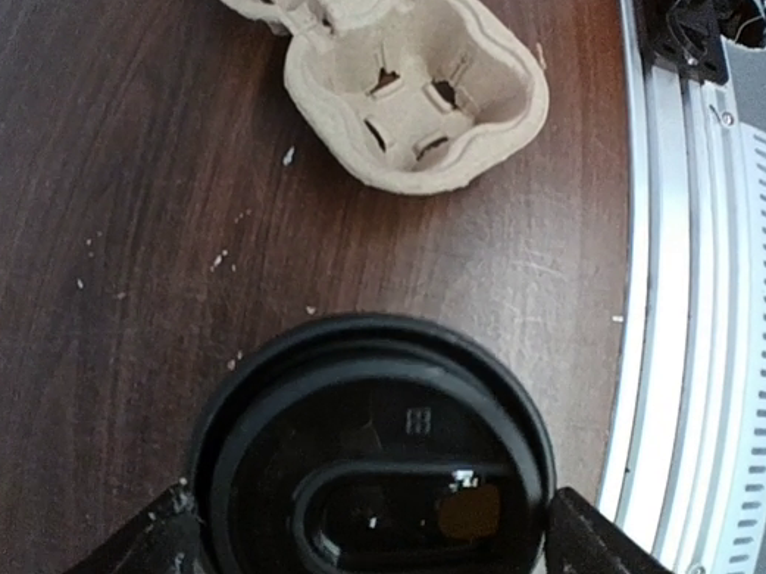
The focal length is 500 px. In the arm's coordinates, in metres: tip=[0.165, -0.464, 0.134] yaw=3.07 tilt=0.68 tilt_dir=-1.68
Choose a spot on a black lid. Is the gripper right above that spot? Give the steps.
Black lid: pixel (372, 459)
Where the gripper would land: (372, 516)
Error right in the image ≈ 0.000 m
Error up in the image ≈ 0.012 m
Image right, in the arm's axes = (cos(yaw), sin(yaw)) = (cos(3.07), sin(3.07)) = (-0.997, 0.072)
Image up, in the arm's axes = (-sin(yaw), cos(yaw)) = (-0.072, -0.997)
Move = error right × image right + error up × image up = 0.000 × (-0.997, 0.072) + 0.012 × (-0.072, -0.997) = (-0.001, -0.012) m
New position = tip + move = (0.165, -0.464) + (-0.001, -0.012) = (0.164, -0.476) m
Length of the move = √((-0.001)² + (-0.012)²) = 0.012 m
Lined up (within 0.02 m)? 0.012 < 0.02, so yes
